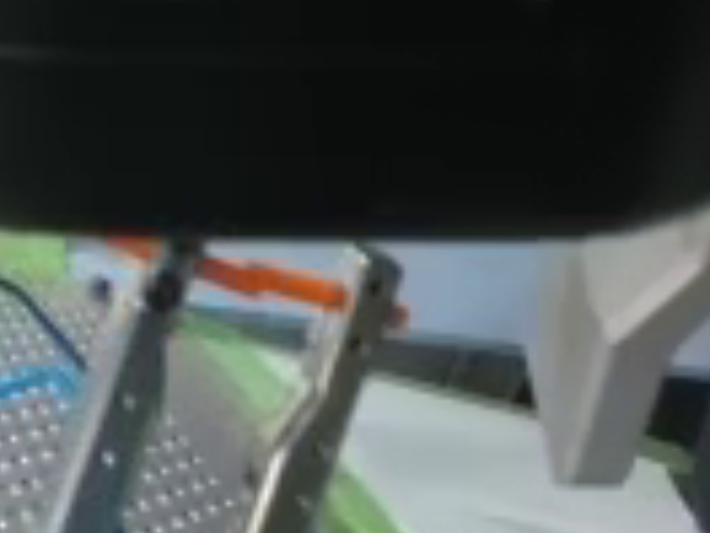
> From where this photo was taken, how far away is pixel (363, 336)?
~19.2 centimeters
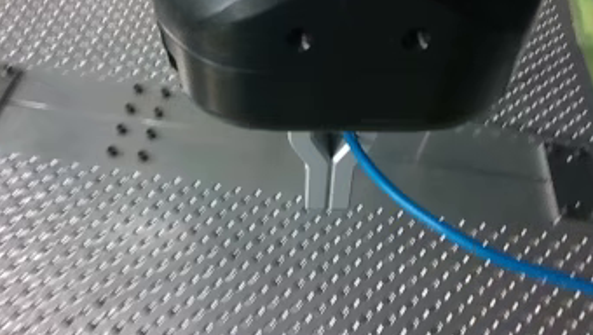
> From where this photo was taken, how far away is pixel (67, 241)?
~46.8 centimeters
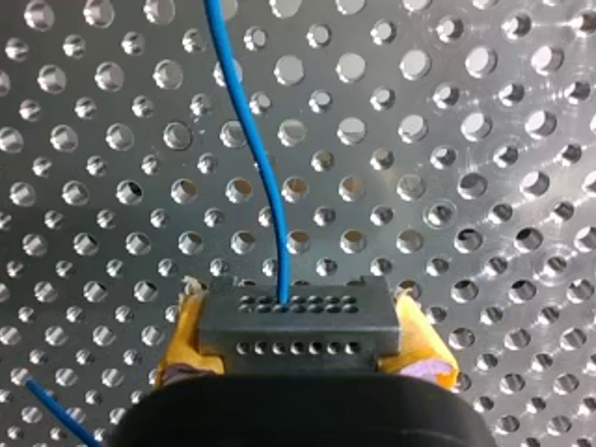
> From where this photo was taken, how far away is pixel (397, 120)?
~18.7 centimeters
